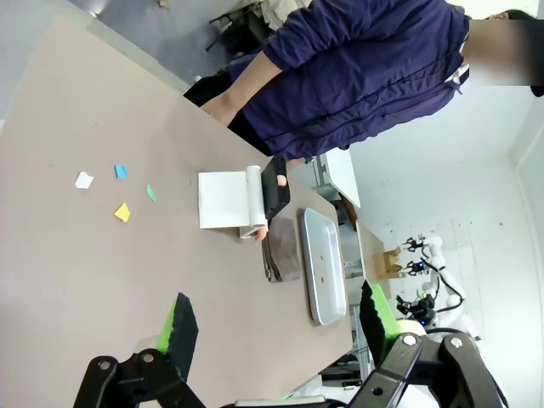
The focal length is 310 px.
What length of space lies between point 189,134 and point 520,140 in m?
4.123

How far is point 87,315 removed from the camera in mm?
291

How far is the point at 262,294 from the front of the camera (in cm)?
63.6

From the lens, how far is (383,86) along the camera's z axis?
0.682 metres

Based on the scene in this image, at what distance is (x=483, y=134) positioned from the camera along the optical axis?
3141 millimetres

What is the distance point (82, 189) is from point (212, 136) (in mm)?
326

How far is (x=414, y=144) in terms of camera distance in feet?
11.719

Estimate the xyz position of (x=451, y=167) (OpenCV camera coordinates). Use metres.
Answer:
(2.414, -0.736, 3.765)

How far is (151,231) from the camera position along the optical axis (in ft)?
1.349

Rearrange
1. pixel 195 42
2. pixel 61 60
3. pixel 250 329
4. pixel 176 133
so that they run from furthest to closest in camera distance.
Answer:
pixel 195 42 → pixel 250 329 → pixel 176 133 → pixel 61 60

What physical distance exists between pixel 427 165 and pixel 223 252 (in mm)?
4044

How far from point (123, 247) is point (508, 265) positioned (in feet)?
13.688

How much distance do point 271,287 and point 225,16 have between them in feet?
7.796

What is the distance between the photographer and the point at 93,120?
346 mm

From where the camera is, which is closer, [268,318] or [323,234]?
[268,318]

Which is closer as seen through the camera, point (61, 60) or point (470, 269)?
point (61, 60)

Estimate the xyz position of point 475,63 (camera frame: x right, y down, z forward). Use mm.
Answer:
(502, -398, 595)

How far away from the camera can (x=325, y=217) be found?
1075 millimetres

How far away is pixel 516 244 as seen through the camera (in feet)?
10.103

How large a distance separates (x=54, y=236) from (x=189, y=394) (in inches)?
11.71

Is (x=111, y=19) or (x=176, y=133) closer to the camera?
(x=176, y=133)

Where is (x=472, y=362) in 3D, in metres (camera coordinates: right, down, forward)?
(0.064, 0.047, 0.079)

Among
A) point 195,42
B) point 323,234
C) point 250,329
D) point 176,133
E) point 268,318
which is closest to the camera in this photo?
point 176,133
